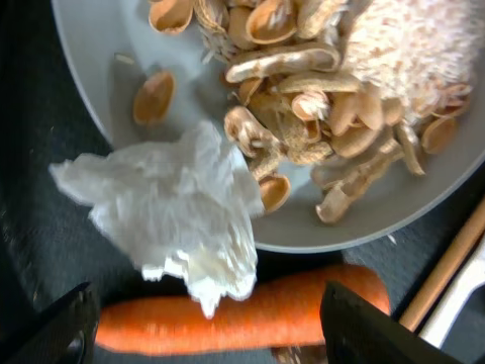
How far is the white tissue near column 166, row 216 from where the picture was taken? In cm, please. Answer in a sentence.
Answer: From the viewpoint of this photo, the white tissue near column 166, row 216 is 9.2 centimetres away.
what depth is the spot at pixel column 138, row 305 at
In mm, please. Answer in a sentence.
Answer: The spot at pixel column 138, row 305 is at a depth of 133 millimetres.
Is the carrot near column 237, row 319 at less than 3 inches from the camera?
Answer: No.
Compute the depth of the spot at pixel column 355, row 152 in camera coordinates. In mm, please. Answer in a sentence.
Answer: From the lens, the spot at pixel column 355, row 152 is about 134 millimetres away.
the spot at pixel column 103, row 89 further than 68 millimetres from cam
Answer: Yes.
